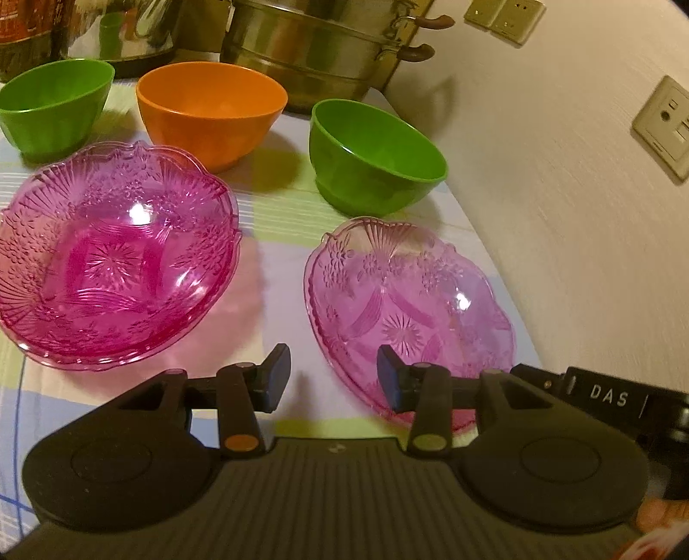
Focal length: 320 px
Q: Distance from camera: which is greater, pixel (373, 335) or pixel (450, 484)?
A: pixel (373, 335)
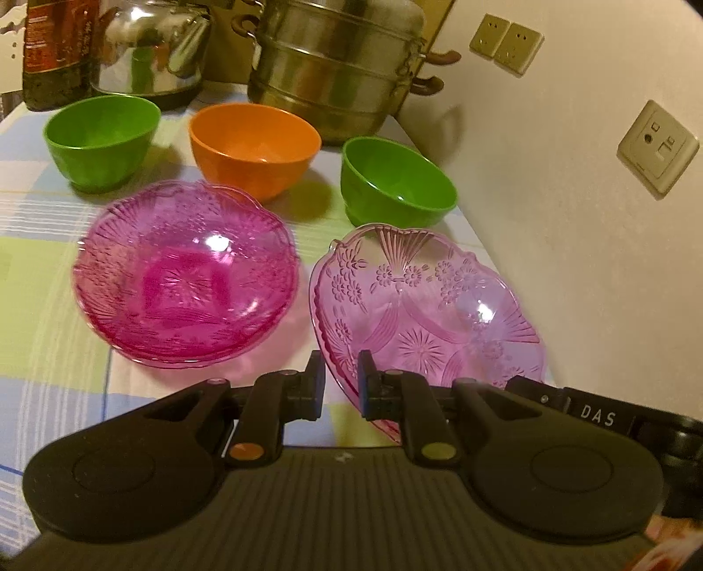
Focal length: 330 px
Q: Distance from camera: which is greater, pixel (178, 110) or pixel (286, 308)?
A: pixel (178, 110)
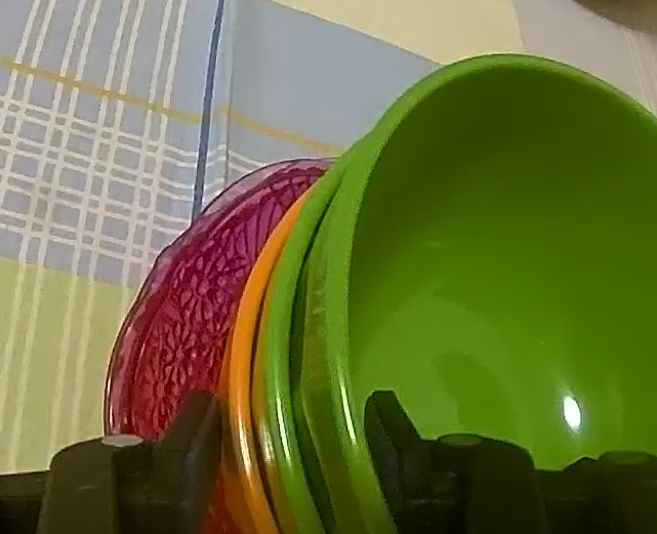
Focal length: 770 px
Q: Distance from camera: which is greater, pixel (408, 462) or pixel (511, 172)?
A: pixel (511, 172)
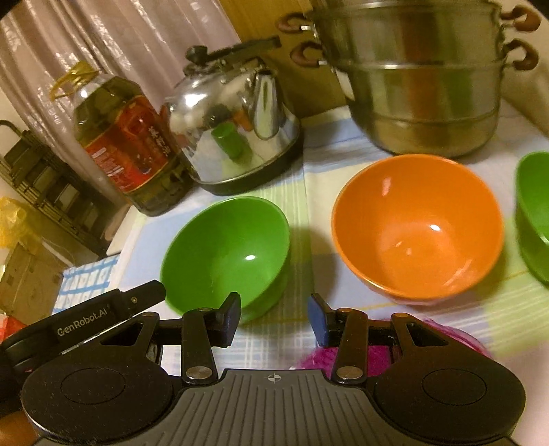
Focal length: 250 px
Q: Distance from camera: which is greater, pixel (67, 172) or pixel (299, 178)?
A: pixel (67, 172)
